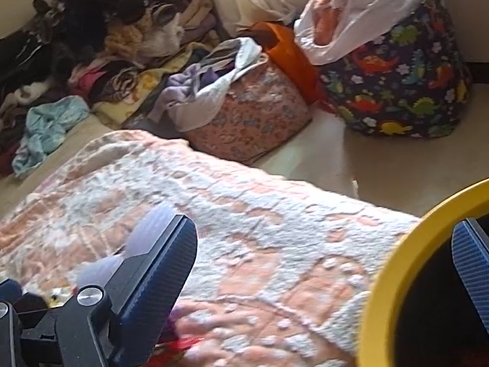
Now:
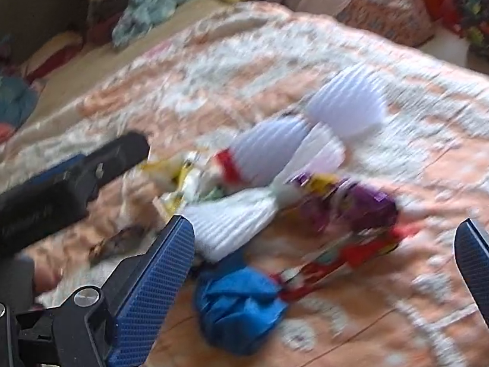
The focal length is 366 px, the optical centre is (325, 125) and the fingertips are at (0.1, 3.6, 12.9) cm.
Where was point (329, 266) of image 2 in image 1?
out of view
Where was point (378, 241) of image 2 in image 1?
[165, 351]
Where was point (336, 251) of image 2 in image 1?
[141, 361]
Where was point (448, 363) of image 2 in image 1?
out of view
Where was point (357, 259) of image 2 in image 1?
[159, 366]
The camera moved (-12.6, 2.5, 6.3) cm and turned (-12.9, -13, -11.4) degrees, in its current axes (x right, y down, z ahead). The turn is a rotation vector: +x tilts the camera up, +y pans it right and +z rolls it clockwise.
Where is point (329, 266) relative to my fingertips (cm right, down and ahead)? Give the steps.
In image 1: out of view, so can't triangulate
Depth by eye ≈ 22.2 cm
Right of the camera ≈ 0.3 cm
Down from the camera ≈ 9.0 cm
From the fingertips = (right, down, depth) − fingertips = (0.3, 9.0, 22.2) − (0.1, 3.6, 12.9) = (0.2, 5.4, 9.3) cm
Would the fingertips close on that exact spot? no
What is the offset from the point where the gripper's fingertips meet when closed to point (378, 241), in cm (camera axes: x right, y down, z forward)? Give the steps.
In image 1: (165, 351)
Lens distortion: too large to triangulate
Depth by eye ≈ 21.7 cm
Right of the camera ≈ 3.3 cm
Down from the camera ≈ 7.1 cm
From the fingertips = (right, down, depth) − fingertips = (3.3, 7.1, 21.7) − (0.1, 3.6, 12.9) = (3.2, 3.5, 8.8) cm
Would the fingertips close on that exact spot? no
